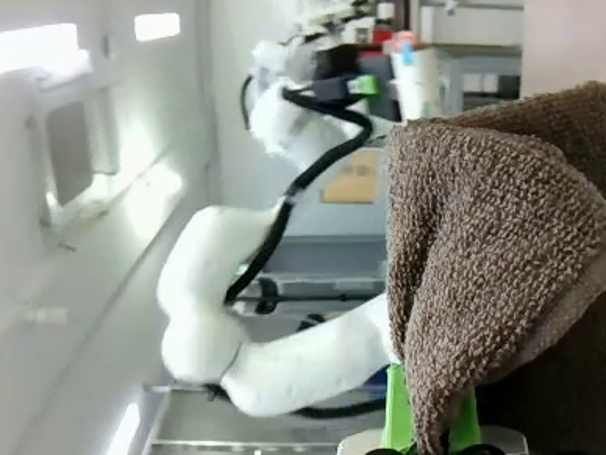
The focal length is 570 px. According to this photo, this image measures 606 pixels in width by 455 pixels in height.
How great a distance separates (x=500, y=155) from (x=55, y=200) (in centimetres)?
296.6

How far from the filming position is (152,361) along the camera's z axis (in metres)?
3.963

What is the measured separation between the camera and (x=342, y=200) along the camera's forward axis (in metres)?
3.349

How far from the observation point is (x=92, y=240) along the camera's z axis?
10.564 feet

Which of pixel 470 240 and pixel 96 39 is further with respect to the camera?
pixel 96 39

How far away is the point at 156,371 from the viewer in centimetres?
404.1

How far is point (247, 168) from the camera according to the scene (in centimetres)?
616.7

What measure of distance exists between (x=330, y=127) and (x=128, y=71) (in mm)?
3256

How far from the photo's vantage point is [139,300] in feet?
12.472

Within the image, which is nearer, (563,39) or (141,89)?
(563,39)

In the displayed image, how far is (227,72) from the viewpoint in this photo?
5825 millimetres

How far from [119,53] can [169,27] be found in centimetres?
115.4

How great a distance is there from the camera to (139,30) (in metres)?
3.890

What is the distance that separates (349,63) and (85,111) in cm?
271.5

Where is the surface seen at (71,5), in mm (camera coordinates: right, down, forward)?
(-1291, -1227, 2827)

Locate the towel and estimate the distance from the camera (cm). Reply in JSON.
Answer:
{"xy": [530, 263], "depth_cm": 10.7}

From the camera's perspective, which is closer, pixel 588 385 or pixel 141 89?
pixel 588 385

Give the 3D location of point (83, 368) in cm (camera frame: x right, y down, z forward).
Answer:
(-121.2, 77.1, 292.5)
